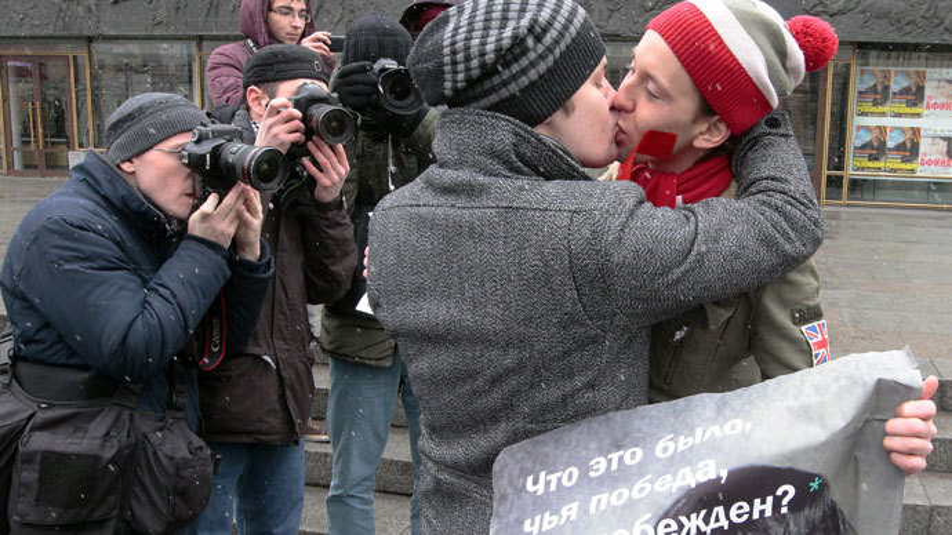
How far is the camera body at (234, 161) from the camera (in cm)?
249.6
